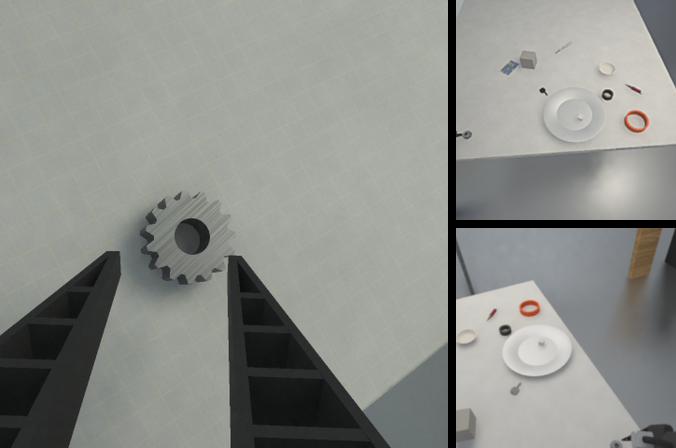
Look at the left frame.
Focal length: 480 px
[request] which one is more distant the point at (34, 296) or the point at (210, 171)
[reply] The point at (210, 171).
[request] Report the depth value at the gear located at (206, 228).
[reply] 16.6 centimeters.
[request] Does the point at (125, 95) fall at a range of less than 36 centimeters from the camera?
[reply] Yes.
